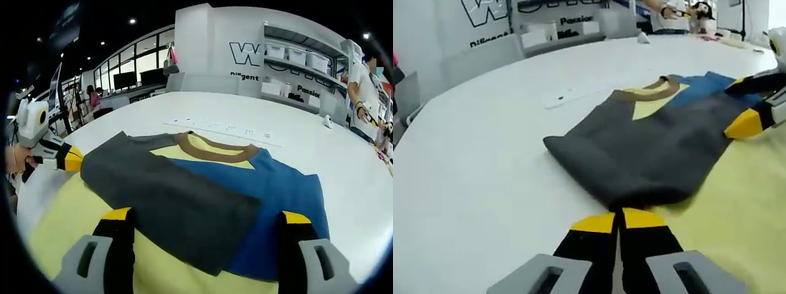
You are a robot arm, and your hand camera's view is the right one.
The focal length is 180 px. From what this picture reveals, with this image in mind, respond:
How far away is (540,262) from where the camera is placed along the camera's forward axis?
6.1 cm

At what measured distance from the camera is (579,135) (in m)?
0.21

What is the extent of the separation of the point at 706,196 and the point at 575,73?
1.317 ft

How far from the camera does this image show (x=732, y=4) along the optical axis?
1.11 metres

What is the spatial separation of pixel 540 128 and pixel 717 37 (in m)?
1.48

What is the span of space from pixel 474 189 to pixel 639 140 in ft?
0.62

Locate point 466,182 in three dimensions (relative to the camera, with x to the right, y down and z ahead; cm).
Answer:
(-14.7, 4.5, 17.8)

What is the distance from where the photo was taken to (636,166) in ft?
0.52

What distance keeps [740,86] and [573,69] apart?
15.63 inches

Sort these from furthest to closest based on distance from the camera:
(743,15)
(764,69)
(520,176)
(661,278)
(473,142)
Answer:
(743,15) → (764,69) → (473,142) → (520,176) → (661,278)

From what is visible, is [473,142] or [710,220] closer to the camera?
[710,220]

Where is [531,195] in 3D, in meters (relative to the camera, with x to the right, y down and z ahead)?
(-0.053, 0.045, 0.158)

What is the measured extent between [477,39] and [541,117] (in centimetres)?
233.0

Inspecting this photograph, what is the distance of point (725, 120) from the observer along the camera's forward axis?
18.8 cm

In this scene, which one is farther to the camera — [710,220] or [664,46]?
[664,46]

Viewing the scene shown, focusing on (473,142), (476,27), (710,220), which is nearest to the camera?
(710,220)

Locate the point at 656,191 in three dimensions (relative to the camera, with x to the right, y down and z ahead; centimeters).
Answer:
(4.7, 3.3, 12.1)

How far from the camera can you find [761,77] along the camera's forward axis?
6.83 inches

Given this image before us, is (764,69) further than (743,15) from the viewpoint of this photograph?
No

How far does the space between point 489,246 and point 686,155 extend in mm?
195

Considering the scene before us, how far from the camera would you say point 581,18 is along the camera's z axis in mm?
2235

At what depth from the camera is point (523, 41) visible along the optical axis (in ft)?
4.97

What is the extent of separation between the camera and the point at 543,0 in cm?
158.7
